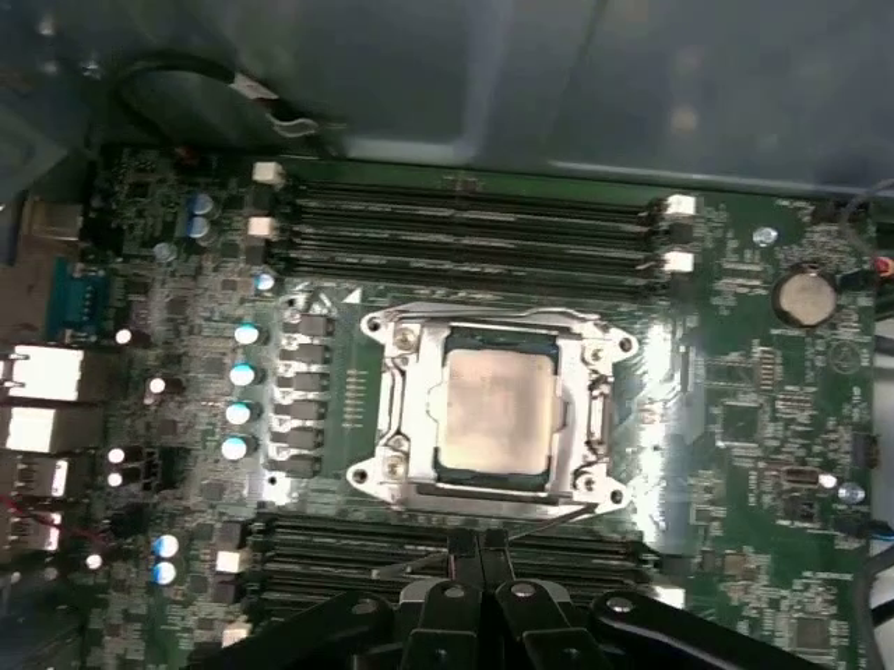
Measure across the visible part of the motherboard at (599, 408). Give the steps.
Real size ≈ 28.6 cm
Endpoints: (105, 408), (870, 408)
Apparent size = 870 - 105 = 765 px
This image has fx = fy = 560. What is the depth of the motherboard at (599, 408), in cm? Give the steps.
Depth = focal length · real size / apparent size = 560 · 28.6 / 765 = 20.9 cm
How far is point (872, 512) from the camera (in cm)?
20.3
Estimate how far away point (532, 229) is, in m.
0.209
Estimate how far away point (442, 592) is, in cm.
10.9
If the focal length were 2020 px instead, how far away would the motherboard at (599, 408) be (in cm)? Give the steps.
Depth = focal length · real size / apparent size = 2020 · 28.6 / 765 = 75.5 cm
